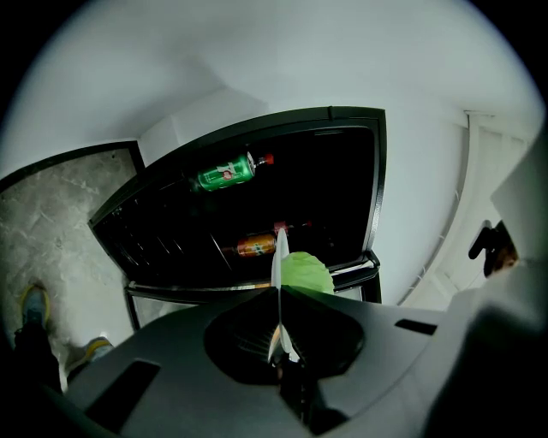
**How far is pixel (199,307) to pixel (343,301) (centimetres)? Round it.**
about 7 centimetres

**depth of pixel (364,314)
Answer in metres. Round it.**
about 0.04 metres

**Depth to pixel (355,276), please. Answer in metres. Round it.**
about 0.28 metres

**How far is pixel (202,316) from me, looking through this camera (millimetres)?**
about 44 millimetres

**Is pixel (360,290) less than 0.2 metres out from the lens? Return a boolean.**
false

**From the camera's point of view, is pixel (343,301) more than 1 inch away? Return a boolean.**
true

